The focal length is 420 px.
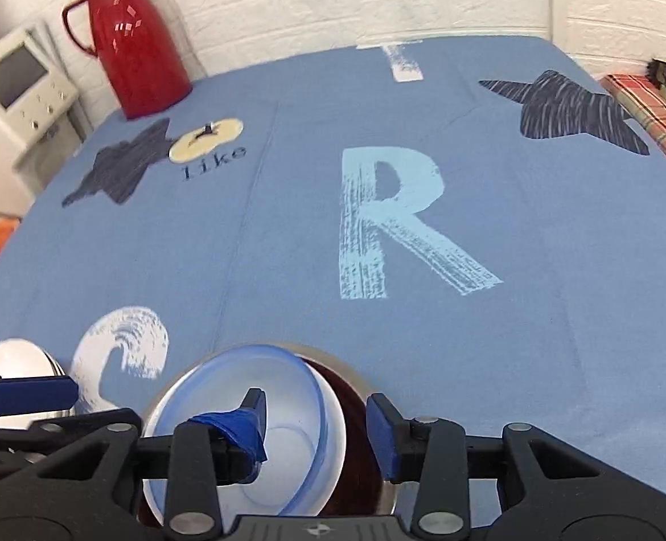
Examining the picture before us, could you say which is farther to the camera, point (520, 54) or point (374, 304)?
point (520, 54)

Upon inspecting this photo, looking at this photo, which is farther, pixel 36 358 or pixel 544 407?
pixel 36 358

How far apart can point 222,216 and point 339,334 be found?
7.47 inches

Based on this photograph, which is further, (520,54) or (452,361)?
(520,54)

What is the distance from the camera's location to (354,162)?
0.422 m

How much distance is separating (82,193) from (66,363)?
0.313 meters

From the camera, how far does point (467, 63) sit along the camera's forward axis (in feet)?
1.856

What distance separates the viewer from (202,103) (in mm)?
646

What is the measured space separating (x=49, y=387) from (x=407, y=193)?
31.5cm

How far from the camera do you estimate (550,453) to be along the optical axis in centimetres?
7.7

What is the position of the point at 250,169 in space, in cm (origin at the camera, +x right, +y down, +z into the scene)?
(-8.9, -11.2, 45.3)

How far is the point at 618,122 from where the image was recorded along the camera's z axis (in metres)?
0.402

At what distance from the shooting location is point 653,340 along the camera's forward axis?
22.7cm

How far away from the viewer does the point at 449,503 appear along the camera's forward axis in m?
0.059

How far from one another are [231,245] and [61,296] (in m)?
0.199

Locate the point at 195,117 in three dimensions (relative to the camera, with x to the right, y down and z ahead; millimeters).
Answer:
(-210, -239, 606)

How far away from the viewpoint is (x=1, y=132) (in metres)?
0.555

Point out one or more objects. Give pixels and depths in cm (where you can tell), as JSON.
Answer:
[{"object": "worktop", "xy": [576, 323], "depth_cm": 25.1}, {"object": "dark metal-rimmed bowl", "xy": [354, 380], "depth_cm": 21.1}, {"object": "blue-rimmed white bowl", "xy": [263, 380]}, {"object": "glossy red plastic thermos jug", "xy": [132, 39], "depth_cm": 58.6}]
